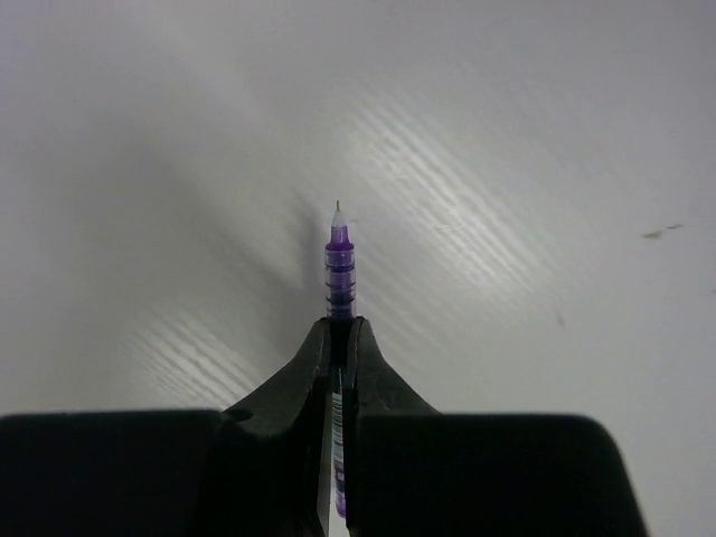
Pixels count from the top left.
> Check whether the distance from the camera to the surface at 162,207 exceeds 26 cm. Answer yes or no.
no
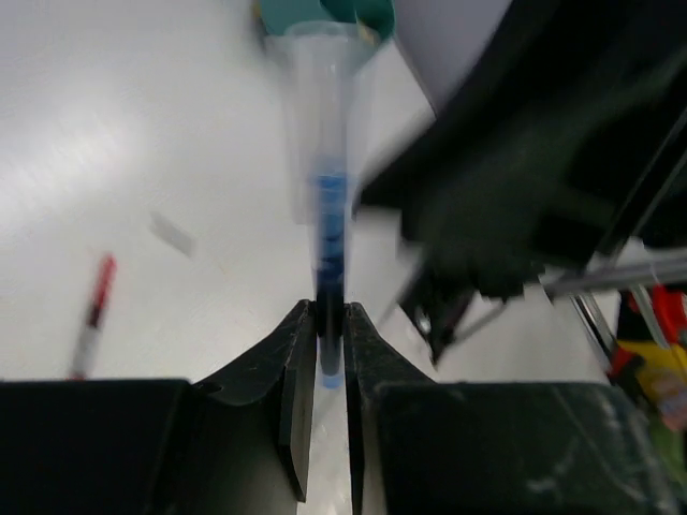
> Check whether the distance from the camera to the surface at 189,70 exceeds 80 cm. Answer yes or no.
no
